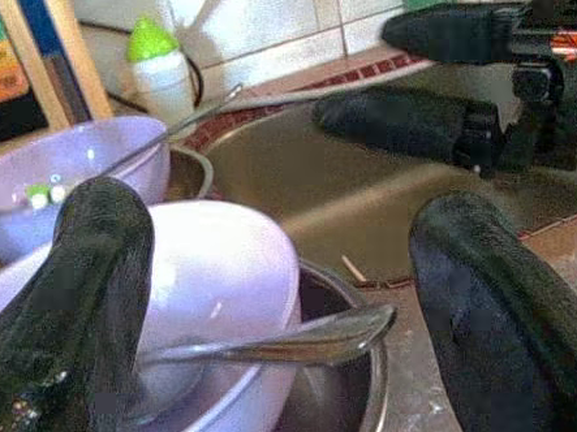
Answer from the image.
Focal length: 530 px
the spoon at (266, 346) range from camera (mm)	138
the point at (176, 280) vs the point at (496, 260) depth delta (mm)	157
the point at (352, 264) camera distance (mm)	540
the point at (550, 137) z distance from camera (mm)	195
the point at (482, 22) depth value (mm)	224
the point at (151, 194) distance to camera (mm)	317
the point at (354, 96) depth from viewpoint (mm)	219
the spoon at (266, 346)–the point at (176, 280) distance (mm)	108
